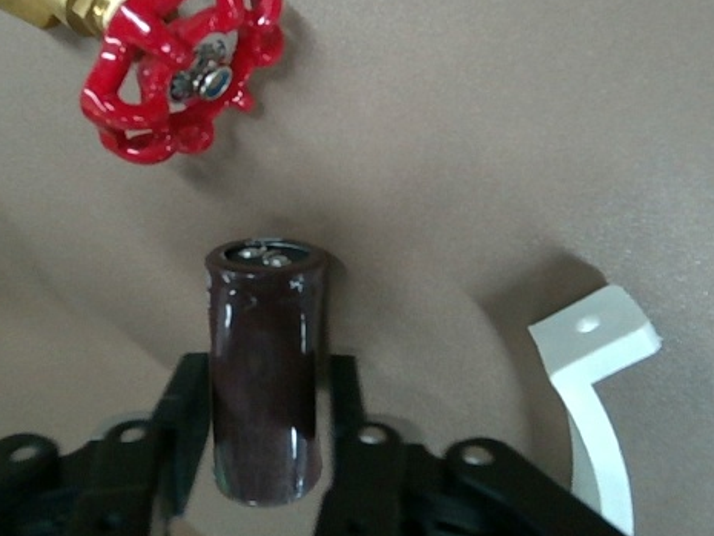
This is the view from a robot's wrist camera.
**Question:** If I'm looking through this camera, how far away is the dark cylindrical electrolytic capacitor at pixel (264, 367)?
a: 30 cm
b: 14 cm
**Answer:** b: 14 cm

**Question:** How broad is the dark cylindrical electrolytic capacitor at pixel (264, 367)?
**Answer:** 3 cm.

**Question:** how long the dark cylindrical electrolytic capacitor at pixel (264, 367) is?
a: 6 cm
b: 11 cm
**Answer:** a: 6 cm

